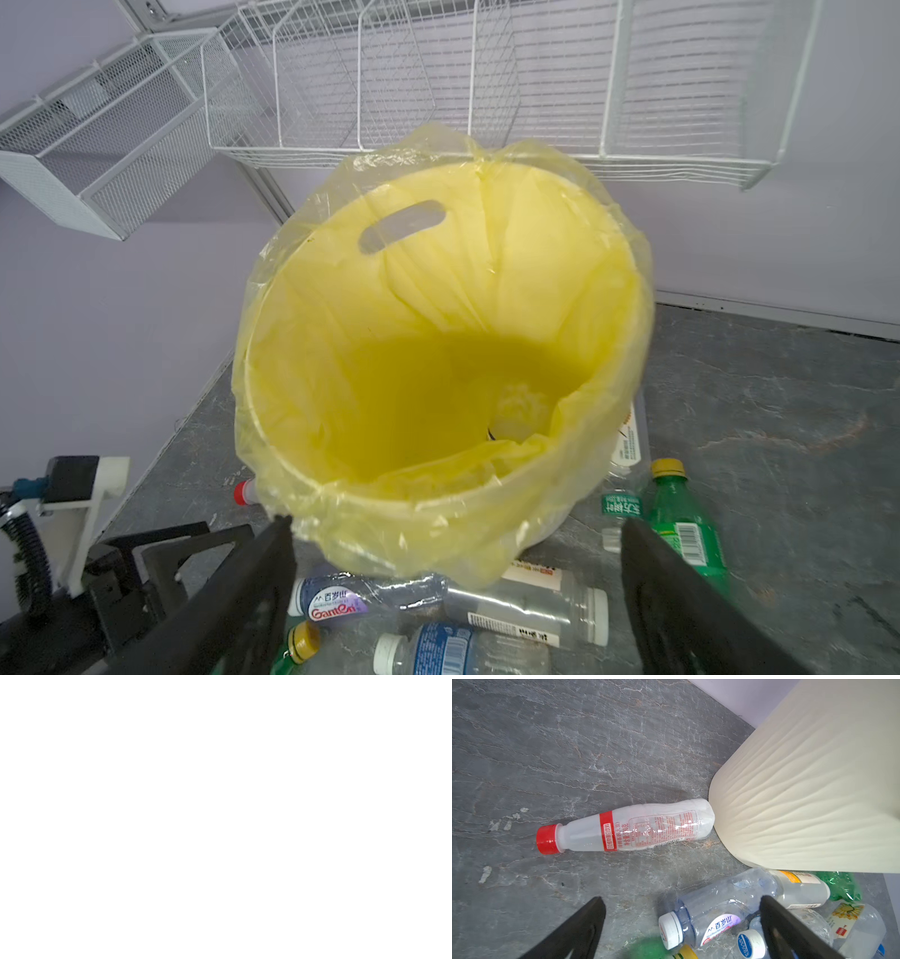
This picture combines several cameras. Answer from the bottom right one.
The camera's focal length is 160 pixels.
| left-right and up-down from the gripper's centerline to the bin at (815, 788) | 124 millimetres right, 46 millimetres up |
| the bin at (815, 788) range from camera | 141 millimetres |
